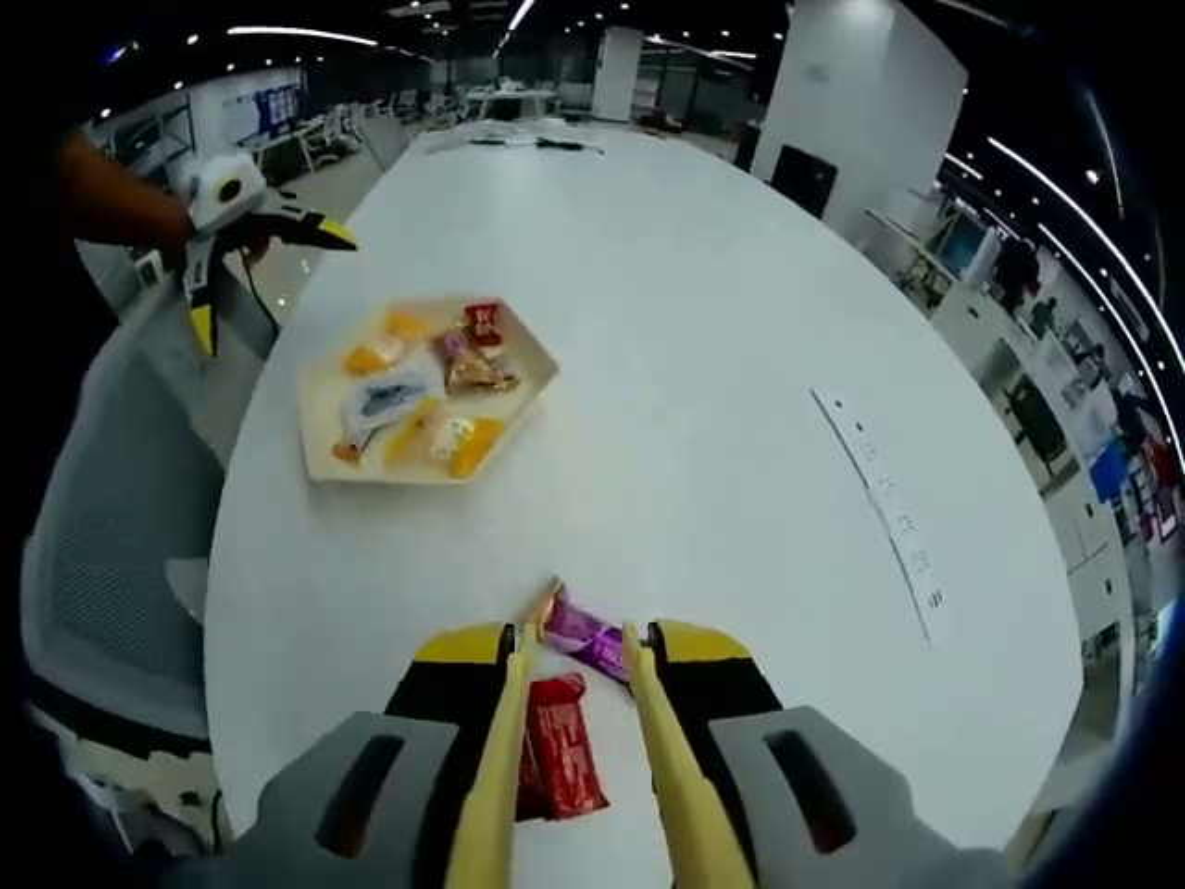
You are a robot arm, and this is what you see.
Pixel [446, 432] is 1 inch above the table.
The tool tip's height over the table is 4 inches.
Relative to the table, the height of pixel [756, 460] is 0 inches.
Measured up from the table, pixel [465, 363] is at 1 inch.
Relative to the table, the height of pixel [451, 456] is 1 inch.
